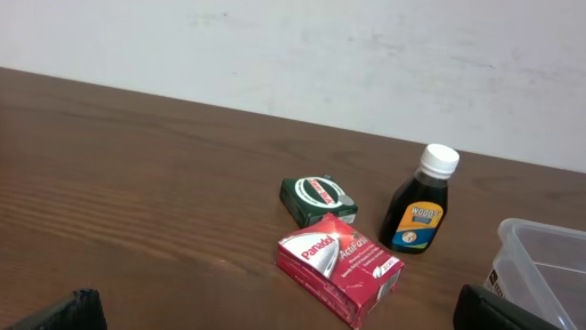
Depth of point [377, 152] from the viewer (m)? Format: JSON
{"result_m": 0.570}
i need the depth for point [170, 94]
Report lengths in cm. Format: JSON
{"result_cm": 61.3}
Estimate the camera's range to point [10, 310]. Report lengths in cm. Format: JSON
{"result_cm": 24.6}
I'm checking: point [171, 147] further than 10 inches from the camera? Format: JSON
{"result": true}
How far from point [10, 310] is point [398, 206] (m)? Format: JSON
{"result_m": 0.328}
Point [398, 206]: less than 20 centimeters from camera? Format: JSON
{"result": false}
